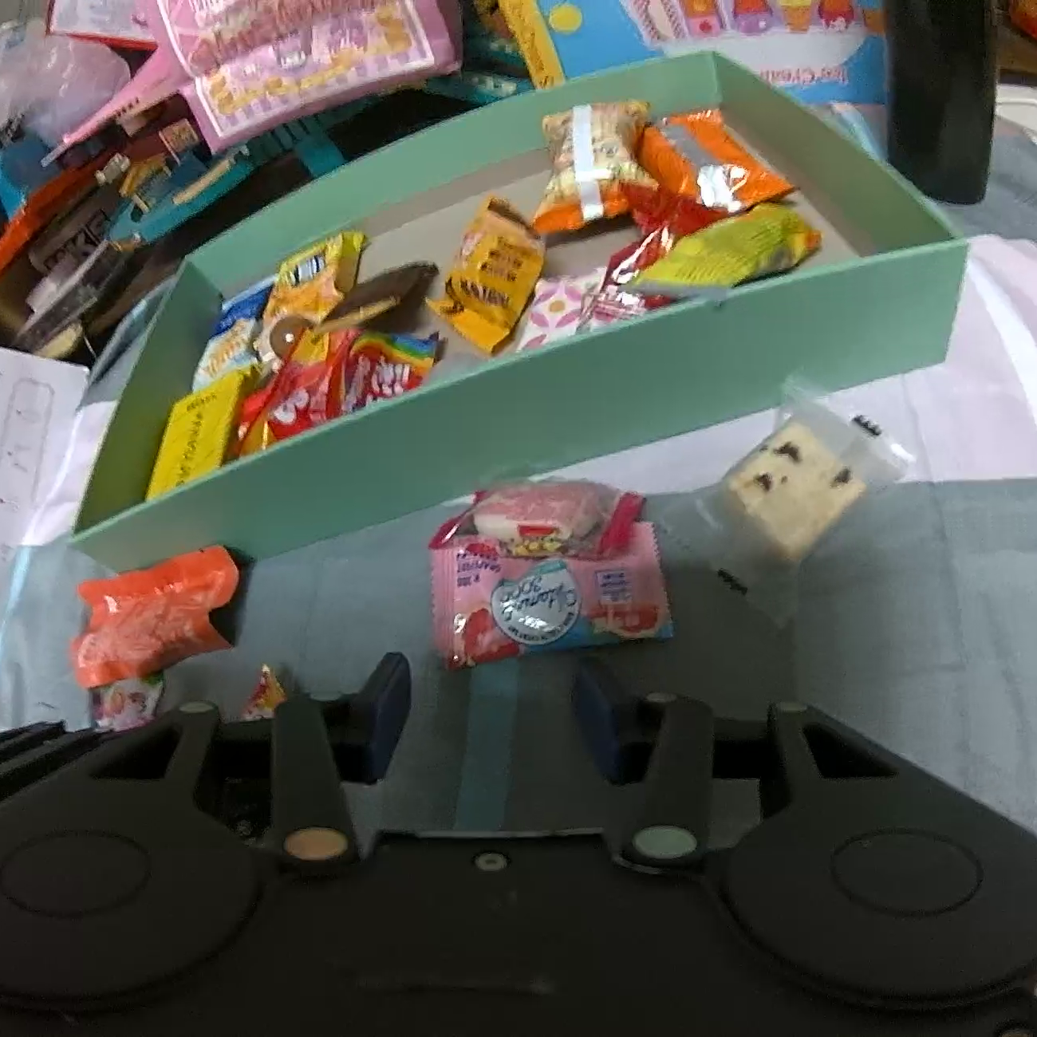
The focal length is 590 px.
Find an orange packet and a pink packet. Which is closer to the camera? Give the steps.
Orange packet: at (592, 142), depth ≈ 24.6 cm
Pink packet: at (498, 606), depth ≈ 18.3 cm
Comparison: 18.3 < 24.6
Answer: pink packet
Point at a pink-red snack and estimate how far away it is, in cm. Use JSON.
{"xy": [530, 520], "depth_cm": 18.9}
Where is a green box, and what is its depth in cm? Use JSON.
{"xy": [871, 314], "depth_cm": 15.4}
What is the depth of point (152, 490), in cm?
27.6
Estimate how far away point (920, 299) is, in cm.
14.8
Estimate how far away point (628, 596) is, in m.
0.174
